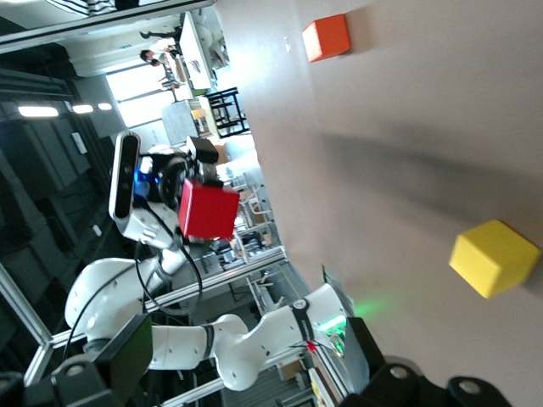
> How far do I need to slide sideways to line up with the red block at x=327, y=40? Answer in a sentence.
Laterally, the red block at x=327, y=40 lies away from the gripper tips by 0.091 m right.
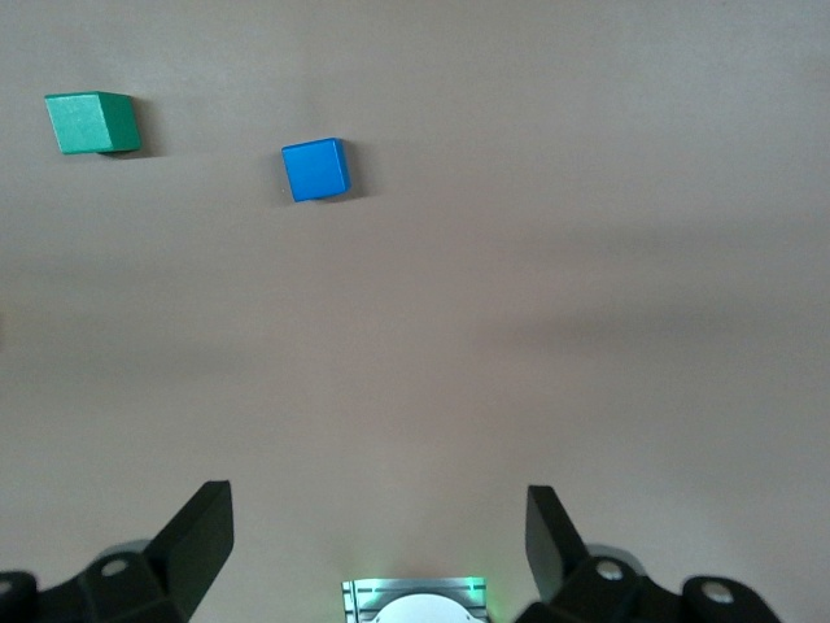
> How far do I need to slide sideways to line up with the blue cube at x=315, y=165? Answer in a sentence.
Laterally, the blue cube at x=315, y=165 lies away from the gripper tips by 0.079 m left.
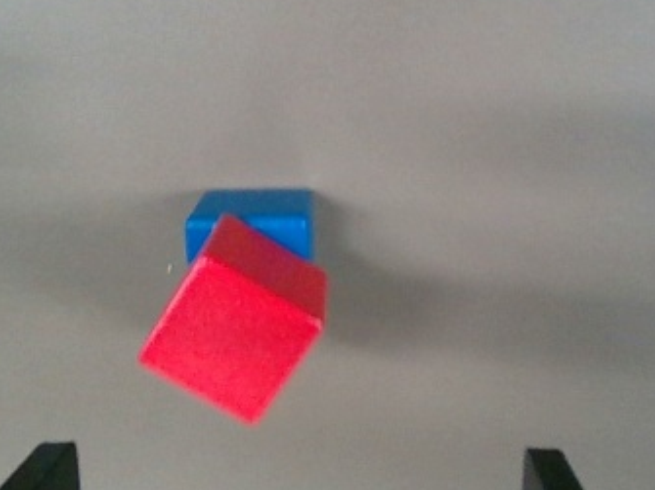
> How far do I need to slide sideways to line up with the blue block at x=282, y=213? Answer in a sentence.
Laterally, the blue block at x=282, y=213 lies away from the gripper tips by 0.019 m left.
